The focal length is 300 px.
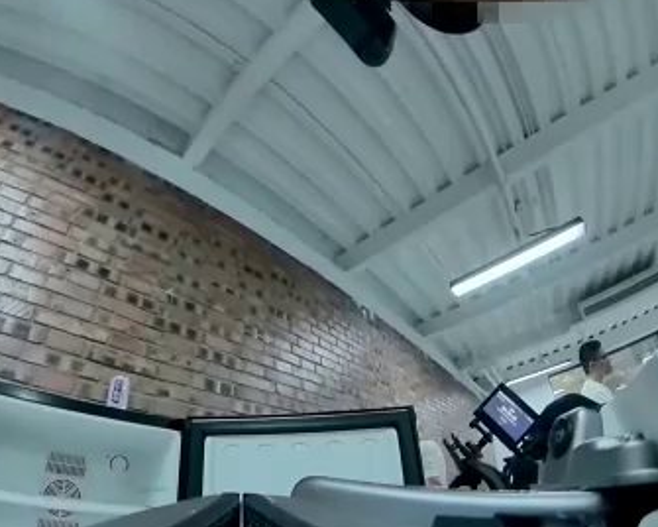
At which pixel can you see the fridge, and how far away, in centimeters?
(55, 478), 31.4 centimeters

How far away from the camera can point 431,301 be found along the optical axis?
11.455 ft

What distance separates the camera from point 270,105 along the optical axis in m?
1.70

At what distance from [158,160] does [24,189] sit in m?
0.75

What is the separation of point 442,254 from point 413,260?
28.9 centimetres

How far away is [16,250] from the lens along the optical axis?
0.61 meters

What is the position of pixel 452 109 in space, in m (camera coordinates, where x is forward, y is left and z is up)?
(1.919, -0.806, 0.987)

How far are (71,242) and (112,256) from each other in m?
0.16

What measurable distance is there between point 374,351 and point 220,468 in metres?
1.98

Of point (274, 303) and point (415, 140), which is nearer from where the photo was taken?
point (274, 303)

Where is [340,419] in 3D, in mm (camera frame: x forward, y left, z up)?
(463, -31, -259)

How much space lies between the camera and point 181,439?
42.1 centimetres

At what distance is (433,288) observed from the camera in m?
3.29

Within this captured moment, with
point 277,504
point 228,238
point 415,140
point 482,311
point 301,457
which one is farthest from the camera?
point 482,311

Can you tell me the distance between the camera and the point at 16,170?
729 millimetres

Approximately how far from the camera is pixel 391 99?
5.970 ft

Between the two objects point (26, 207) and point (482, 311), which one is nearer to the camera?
point (26, 207)

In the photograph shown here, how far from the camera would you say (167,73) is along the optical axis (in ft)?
4.64
